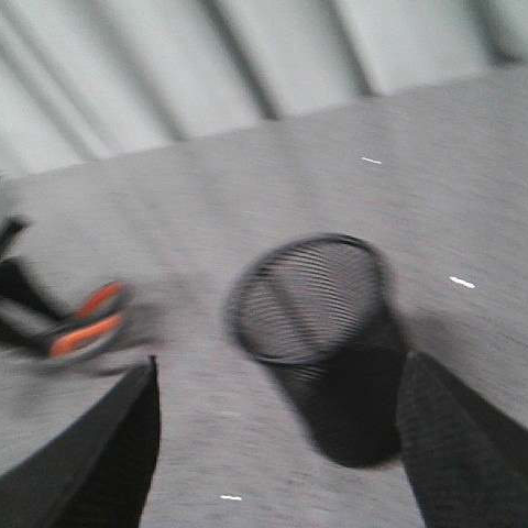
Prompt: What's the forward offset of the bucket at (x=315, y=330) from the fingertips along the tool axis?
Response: around 19.8 centimetres

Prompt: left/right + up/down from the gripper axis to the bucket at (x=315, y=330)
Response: right: 2.4 centimetres and down: 9.2 centimetres

